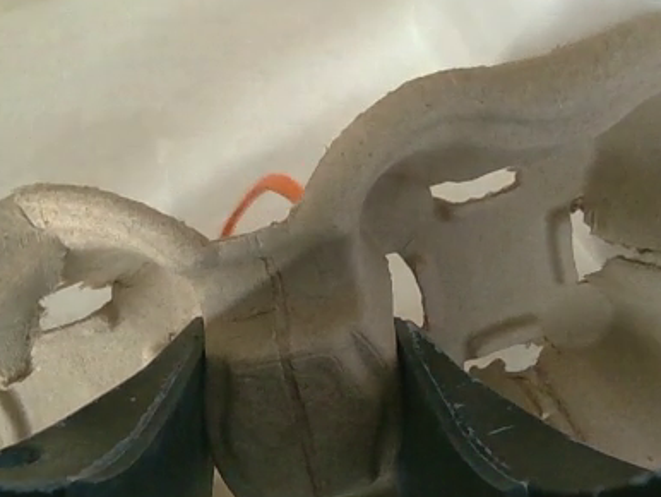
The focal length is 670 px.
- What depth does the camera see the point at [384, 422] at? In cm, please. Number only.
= 11.9
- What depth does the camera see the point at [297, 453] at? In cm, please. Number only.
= 11.5
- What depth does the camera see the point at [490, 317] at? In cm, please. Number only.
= 15.2
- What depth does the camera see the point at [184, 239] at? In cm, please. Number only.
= 11.0
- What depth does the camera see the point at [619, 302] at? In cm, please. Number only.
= 14.8
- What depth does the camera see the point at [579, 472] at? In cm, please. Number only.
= 6.7
